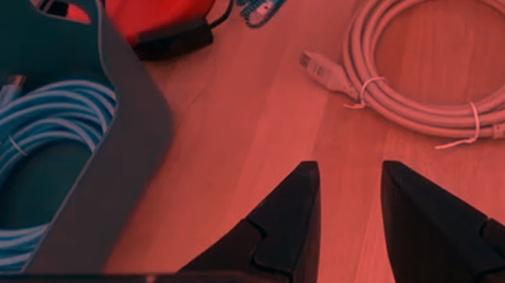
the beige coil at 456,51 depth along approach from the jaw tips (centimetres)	22
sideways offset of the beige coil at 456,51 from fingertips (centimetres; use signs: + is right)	10
